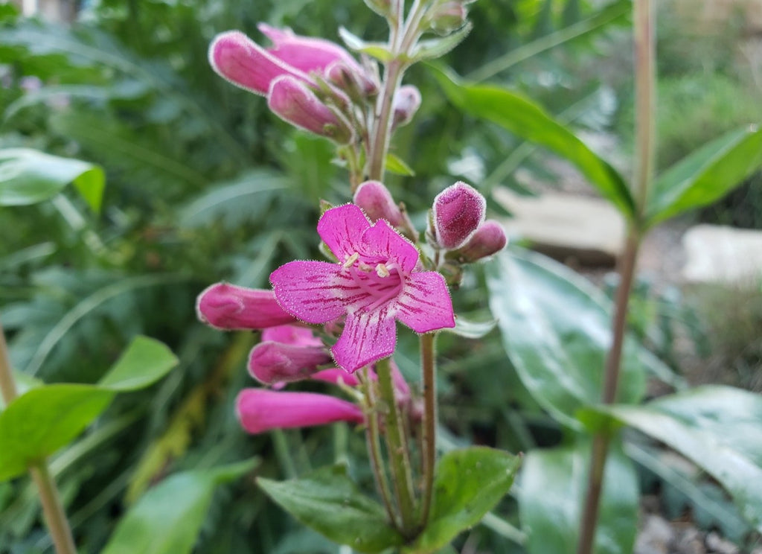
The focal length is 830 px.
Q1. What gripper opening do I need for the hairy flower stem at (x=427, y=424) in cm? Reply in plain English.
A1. In reality, the hairy flower stem at (x=427, y=424) is 0.2 centimetres wide.

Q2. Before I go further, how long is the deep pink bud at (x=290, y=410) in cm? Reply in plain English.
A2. From one end to the other, the deep pink bud at (x=290, y=410) is roughly 2.6 centimetres.

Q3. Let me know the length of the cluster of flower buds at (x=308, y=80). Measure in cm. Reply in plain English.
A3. Based on the photo, the length of the cluster of flower buds at (x=308, y=80) is estimated at 3.9 centimetres.

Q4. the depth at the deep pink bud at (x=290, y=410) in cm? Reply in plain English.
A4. The camera sees the deep pink bud at (x=290, y=410) at a depth of 16.9 centimetres.

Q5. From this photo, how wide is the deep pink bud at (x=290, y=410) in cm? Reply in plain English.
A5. A grasp on the deep pink bud at (x=290, y=410) requires a jaw opening of about 0.7 centimetres.

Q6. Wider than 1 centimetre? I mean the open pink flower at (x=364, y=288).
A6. yep

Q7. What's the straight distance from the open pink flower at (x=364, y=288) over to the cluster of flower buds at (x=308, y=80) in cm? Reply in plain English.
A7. Straight-line distance, the open pink flower at (x=364, y=288) to the cluster of flower buds at (x=308, y=80): 4.3 centimetres.

